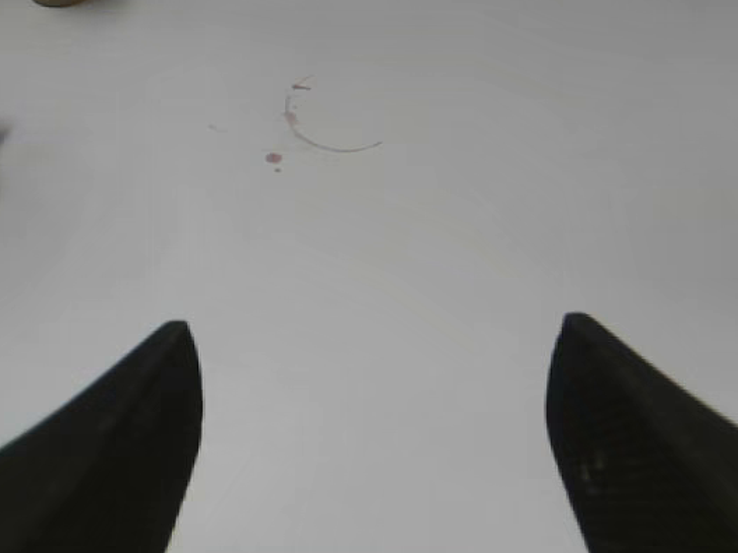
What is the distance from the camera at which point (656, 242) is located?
1.357 feet

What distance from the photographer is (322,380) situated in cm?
35.3

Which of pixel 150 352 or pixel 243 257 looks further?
pixel 243 257

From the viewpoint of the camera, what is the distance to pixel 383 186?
1.403 ft

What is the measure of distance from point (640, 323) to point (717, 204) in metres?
0.114

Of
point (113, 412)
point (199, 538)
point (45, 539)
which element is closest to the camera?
point (45, 539)

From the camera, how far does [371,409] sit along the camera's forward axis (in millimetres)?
346

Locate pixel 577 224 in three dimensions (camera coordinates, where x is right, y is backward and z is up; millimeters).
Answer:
(129, -418, 32)

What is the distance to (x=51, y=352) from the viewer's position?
0.355m

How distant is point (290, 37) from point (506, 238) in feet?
0.765

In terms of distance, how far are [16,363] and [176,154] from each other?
155 millimetres

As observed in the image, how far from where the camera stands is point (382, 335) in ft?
1.210

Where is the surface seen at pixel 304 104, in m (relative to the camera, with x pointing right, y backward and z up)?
(-0.045, -0.466, 0.119)

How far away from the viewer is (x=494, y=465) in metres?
0.333

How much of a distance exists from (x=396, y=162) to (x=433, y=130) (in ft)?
0.134

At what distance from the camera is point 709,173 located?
1.473 ft

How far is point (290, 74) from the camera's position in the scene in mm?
482

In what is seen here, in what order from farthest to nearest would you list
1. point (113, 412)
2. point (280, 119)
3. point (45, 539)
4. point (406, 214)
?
point (280, 119)
point (406, 214)
point (113, 412)
point (45, 539)

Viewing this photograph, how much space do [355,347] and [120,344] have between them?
12.0 cm

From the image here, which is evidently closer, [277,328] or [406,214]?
[277,328]

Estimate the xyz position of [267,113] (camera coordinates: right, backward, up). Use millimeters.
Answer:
(-68, -459, 110)

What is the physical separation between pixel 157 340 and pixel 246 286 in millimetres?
274

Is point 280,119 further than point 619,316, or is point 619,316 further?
point 280,119
